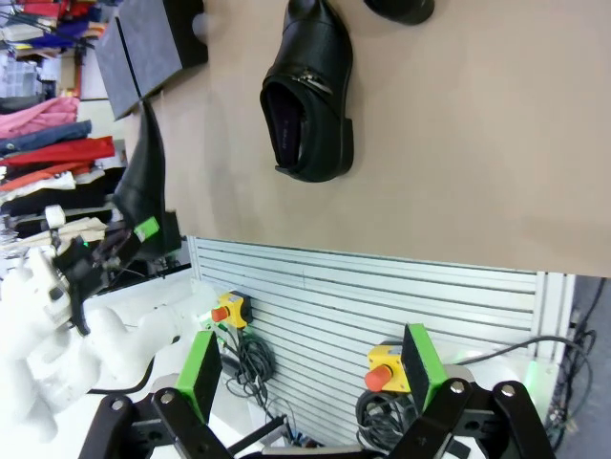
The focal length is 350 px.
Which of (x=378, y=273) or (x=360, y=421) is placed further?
(x=360, y=421)

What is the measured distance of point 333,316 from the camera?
28.38 inches

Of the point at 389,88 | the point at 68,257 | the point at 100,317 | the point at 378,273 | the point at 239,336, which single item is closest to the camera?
the point at 389,88

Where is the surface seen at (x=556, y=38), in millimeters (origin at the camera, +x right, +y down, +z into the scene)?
(246, -193, 234)

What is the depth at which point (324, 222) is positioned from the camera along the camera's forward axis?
1.637 ft

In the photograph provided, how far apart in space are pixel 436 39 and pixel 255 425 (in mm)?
1194

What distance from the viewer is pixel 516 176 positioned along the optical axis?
0.999 ft

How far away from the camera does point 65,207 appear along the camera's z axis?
1.627m

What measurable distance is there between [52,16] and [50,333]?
3.516 m

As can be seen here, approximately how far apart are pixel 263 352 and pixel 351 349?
311mm

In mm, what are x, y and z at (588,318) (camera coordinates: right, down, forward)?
(995, 290, 902)

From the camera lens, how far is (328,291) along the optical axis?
71.5 cm

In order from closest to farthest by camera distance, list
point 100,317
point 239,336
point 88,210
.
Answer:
point 100,317, point 239,336, point 88,210

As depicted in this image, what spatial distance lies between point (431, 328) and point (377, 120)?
364mm

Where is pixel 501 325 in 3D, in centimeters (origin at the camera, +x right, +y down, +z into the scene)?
(30.6, 13.9, 46.9)

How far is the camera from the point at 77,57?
522.8cm

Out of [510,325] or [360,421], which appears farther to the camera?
[360,421]

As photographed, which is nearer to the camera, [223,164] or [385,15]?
[385,15]

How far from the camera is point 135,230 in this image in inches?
19.98

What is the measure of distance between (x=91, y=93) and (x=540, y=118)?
21.220ft

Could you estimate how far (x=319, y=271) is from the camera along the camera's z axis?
0.719 m

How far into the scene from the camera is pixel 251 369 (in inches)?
37.26

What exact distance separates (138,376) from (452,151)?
2.812 feet
